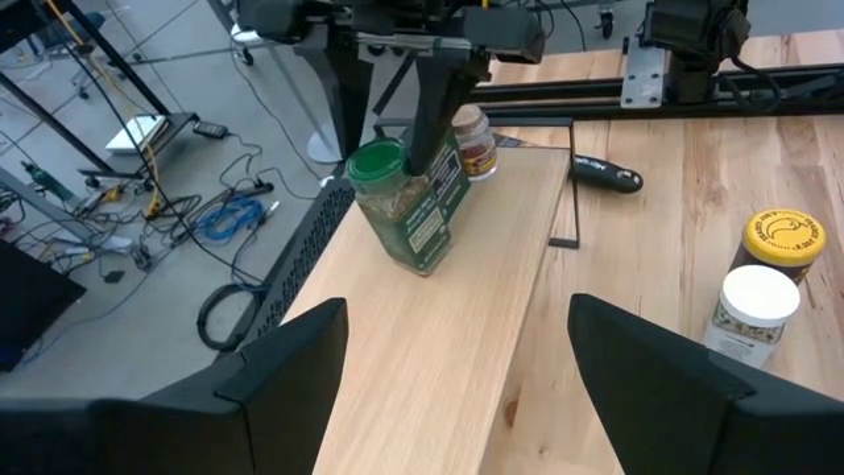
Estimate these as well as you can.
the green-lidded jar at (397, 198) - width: 5.1 centimeters.
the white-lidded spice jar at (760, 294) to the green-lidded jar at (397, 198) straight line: 26.7 centimeters.
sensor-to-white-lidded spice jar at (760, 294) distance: 30.2 centimeters.
